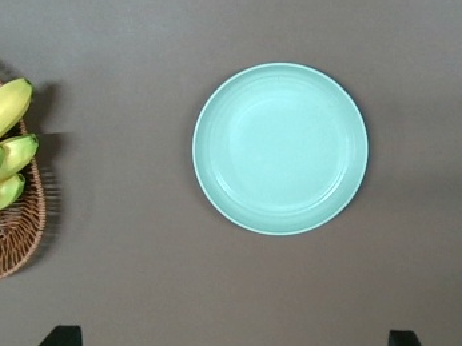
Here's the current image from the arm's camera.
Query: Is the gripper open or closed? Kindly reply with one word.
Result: Open
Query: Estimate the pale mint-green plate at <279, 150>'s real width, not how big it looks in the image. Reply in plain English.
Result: Side to side, the width of the pale mint-green plate at <279, 150> is about 0.201 m.
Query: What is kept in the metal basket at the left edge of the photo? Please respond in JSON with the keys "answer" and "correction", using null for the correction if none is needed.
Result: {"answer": "bananas", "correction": "The basket is woven and brown, in the style of wicker, rather than metal."}
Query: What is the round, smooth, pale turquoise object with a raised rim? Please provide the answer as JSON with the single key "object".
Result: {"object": "plate"}
